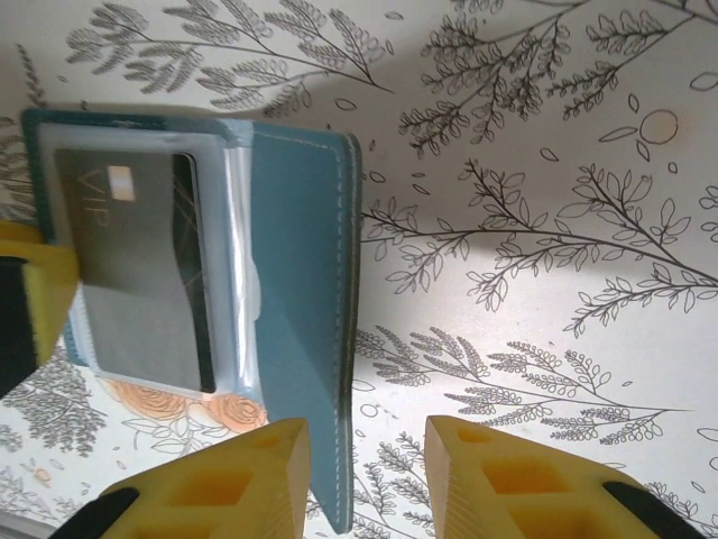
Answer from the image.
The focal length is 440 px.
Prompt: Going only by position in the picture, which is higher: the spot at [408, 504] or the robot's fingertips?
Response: the robot's fingertips

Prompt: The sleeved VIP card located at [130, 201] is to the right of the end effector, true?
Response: no

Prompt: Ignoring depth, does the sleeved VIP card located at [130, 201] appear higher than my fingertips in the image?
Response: yes

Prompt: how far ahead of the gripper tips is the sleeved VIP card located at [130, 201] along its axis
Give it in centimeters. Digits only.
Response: 7.2

